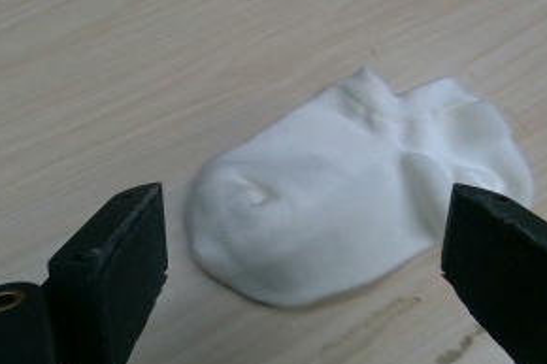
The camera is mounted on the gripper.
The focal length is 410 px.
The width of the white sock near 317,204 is 8 cm.
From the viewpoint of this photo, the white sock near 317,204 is 15 cm away.
